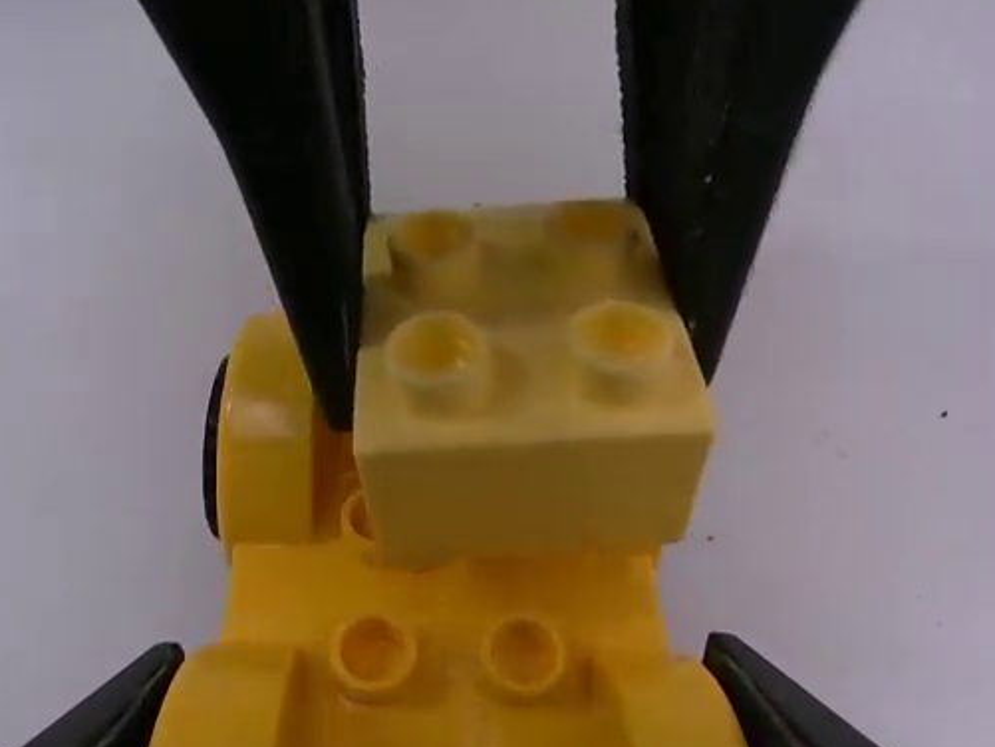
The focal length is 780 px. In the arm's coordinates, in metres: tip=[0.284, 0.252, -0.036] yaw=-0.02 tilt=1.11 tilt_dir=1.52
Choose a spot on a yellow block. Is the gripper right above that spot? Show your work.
Yellow block: at (533, 412)
Where the gripper would land: (447, 686)
Gap right in the image ~ 0.006 m
Gap up in the image ~ 0.014 m
Image right, in the arm's axes = (cos(yaw), sin(yaw)) = (cos(-0.02), sin(-0.02)) = (1.000, -0.020)
Image up, in the arm's axes = (-sin(yaw), cos(yaw)) = (0.020, 1.000)
Move = gap right * image right + gap up * image up = 0.006 * (1.000, -0.020) + 0.014 * (0.020, 1.000) = (0.006, 0.014) m
New position = tip + move = (0.284, 0.252) + (0.006, 0.014) = (0.290, 0.266) m
Distance to move = sqrt(0.006**2 + 0.014**2) = 0.015 m
Lined up (within 0.02 m)? 0.015 < 0.02, so yes
